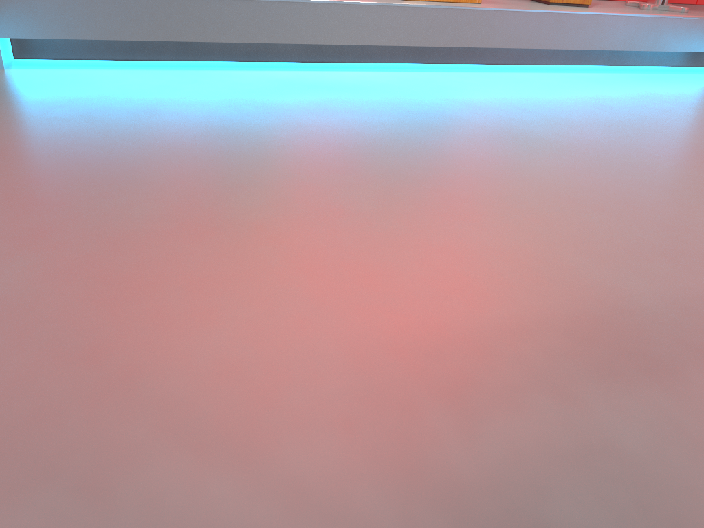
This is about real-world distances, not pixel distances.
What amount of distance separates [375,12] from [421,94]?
1.46 ft

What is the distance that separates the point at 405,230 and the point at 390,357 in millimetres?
380

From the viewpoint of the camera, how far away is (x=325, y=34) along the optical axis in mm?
2276

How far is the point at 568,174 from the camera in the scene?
1.41 meters

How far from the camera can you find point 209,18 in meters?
2.13

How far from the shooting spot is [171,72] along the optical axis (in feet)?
7.04

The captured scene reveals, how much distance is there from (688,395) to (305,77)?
71.4 inches

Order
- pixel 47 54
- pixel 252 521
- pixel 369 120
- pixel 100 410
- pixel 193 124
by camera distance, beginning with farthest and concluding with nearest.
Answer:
pixel 47 54 → pixel 369 120 → pixel 193 124 → pixel 100 410 → pixel 252 521

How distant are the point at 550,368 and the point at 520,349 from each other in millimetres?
46

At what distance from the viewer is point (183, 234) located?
39.6 inches

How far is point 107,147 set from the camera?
1.38 meters

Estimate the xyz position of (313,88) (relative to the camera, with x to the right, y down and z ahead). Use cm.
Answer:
(-13, -60, 207)

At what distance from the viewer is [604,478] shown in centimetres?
59

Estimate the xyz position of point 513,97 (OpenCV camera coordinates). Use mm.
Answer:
(568, -588, 2149)

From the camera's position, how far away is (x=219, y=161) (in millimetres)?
1342

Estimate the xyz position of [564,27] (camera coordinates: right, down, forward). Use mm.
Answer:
(891, -995, 2562)

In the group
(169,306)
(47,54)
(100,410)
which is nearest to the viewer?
(100,410)

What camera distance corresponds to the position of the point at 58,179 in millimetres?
1184

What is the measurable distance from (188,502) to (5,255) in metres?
0.57

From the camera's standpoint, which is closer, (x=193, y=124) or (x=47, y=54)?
(x=193, y=124)

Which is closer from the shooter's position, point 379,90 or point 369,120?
point 369,120

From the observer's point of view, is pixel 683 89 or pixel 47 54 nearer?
pixel 47 54

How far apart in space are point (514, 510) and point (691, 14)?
120 inches
